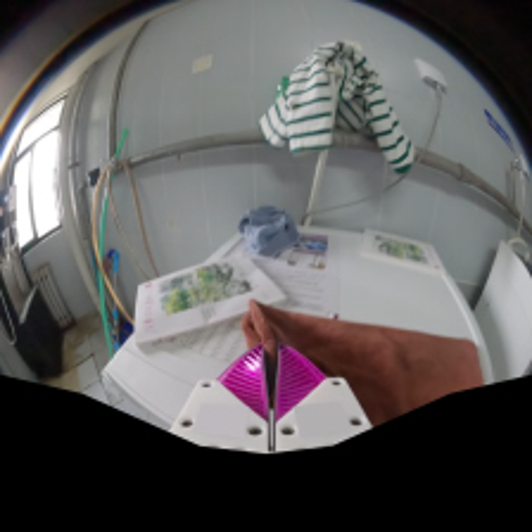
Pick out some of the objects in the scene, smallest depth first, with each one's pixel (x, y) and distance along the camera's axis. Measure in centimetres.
- paper sheet: [224, 340], 25.8 cm
- paper sheet: [307, 274], 39.6 cm
- blue cloth: [269, 231], 48.5 cm

